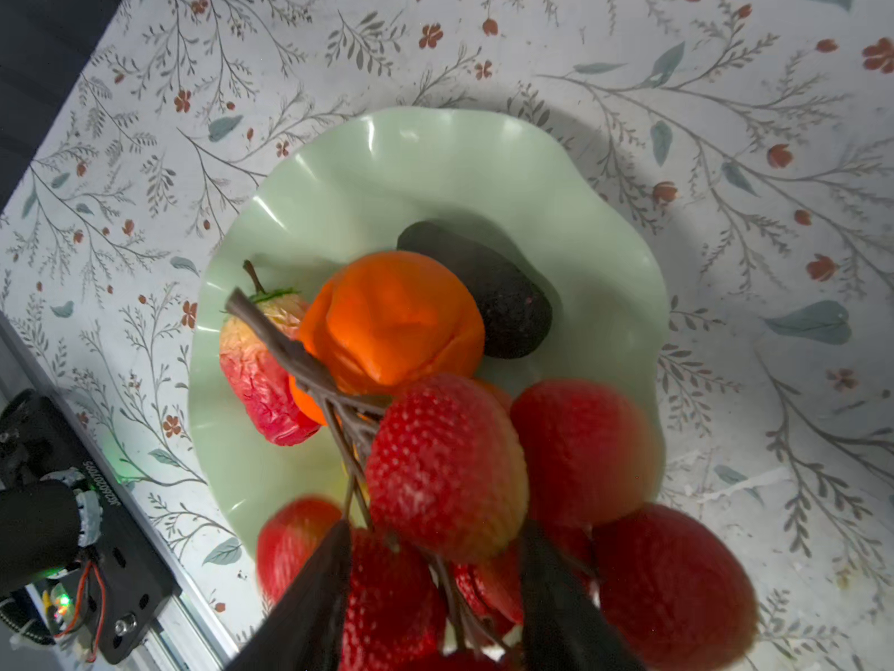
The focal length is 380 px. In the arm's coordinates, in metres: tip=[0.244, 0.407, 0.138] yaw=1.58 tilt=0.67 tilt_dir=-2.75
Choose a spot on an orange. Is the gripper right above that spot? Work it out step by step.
Orange: at (390, 313)
Spot straight below the gripper: (496, 456)
Error right in the image ~ -0.024 m
Error up in the image ~ 0.061 m
Image right, in the arm's axes = (cos(yaw), sin(yaw)) = (cos(1.58), sin(1.58)) = (-0.009, 1.000)
Image up, in the arm's axes = (-sin(yaw), cos(yaw)) = (-1.000, -0.009)
Move = error right * image right + error up * image up = -0.024 * (-0.009, 1.000) + 0.061 * (-1.000, -0.009) = (-0.061, -0.025) m
New position = tip + move = (0.244, 0.407) + (-0.061, -0.025) = (0.183, 0.382) m
Distance to move = sqrt((-0.061)**2 + (-0.025)**2) = 0.066 m
Lined up (within 0.02 m)? 0.066 >= 0.02, so no
